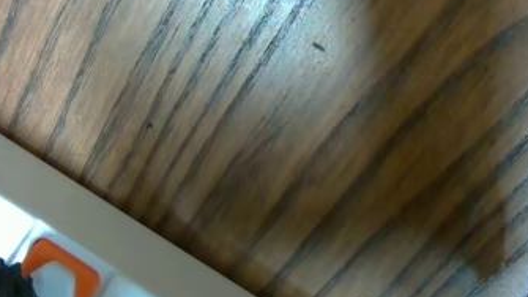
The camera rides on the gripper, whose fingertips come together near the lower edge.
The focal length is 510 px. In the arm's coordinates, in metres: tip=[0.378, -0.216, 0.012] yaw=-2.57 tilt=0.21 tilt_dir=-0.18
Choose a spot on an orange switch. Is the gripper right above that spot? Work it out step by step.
Orange switch: at (44, 255)
Where the gripper would land: (294, 238)
Gap right in the picture ≈ -0.048 m
Gap up in the picture ≈ 0.001 m
Picture right, in the arm's axes = (cos(yaw), sin(yaw)) = (cos(-2.57), sin(-2.57)) = (-0.841, -0.541)
Picture up, in the arm's axes = (-sin(yaw), cos(yaw)) = (0.541, -0.841)
Move = gap right * picture right + gap up * picture up = -0.048 * (-0.841, -0.541) + 0.001 * (0.541, -0.841) = (0.041, 0.025) m
Target = tip + move = (0.378, -0.216) + (0.041, 0.025) = (0.419, -0.191) m
Length of the move = sqrt(0.041^2 + 0.025^2) = 0.048 m
Lined up (within 0.02 m)? 0.048 >= 0.02, so no
